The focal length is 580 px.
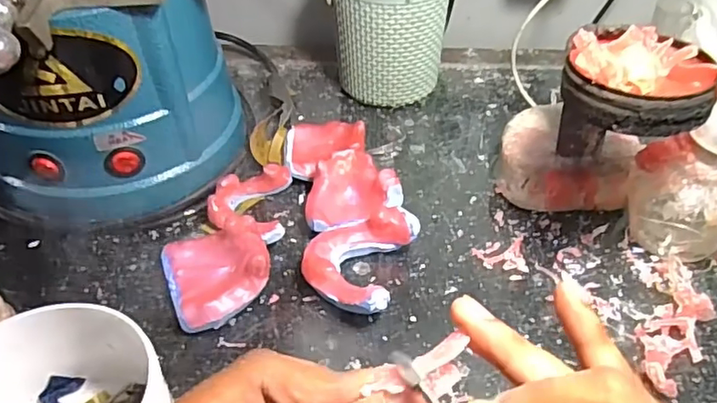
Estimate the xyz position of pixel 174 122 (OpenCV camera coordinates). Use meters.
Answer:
(-0.115, -0.050, 0.376)

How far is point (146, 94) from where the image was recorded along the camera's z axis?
0.36 meters

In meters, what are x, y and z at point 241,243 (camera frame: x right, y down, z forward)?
(-0.070, 0.026, 0.357)

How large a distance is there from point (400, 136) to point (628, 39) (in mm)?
202

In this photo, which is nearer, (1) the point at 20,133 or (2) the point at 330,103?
(1) the point at 20,133

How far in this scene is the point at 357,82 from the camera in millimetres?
499

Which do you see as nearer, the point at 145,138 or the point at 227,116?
the point at 145,138

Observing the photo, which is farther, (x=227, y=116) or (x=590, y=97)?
(x=227, y=116)

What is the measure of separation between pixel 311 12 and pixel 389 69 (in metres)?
0.16

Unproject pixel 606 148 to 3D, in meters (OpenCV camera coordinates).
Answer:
(0.175, -0.037, 0.399)

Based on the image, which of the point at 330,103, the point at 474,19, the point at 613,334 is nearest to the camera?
the point at 613,334

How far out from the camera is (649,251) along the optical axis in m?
0.37

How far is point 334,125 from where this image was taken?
1.493 feet

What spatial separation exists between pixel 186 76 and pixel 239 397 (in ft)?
0.83

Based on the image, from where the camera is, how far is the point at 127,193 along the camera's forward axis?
1.252 feet

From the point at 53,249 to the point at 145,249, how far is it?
5.8 cm

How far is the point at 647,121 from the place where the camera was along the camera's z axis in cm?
26.6

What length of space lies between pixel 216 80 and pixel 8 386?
0.740 ft

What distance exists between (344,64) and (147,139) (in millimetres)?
192

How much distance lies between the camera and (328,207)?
398mm

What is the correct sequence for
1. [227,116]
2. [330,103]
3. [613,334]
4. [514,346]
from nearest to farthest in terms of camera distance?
[514,346]
[613,334]
[227,116]
[330,103]

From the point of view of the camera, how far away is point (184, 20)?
14.29 inches

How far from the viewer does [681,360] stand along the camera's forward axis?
31.4 centimetres
